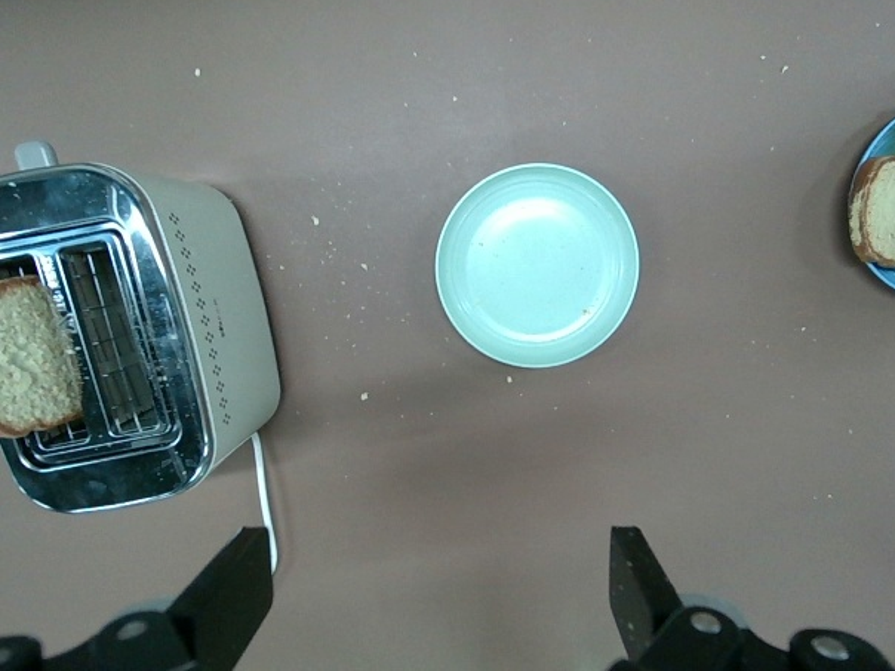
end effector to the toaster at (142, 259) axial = 238 millimetres
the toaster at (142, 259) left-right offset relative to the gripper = Left by 223 millimetres
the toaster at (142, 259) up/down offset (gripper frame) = Up by 84 millimetres
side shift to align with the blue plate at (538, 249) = Right by 69 millimetres
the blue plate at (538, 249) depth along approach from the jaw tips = 418 millimetres
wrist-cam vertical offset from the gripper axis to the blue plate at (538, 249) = Up by 98 millimetres
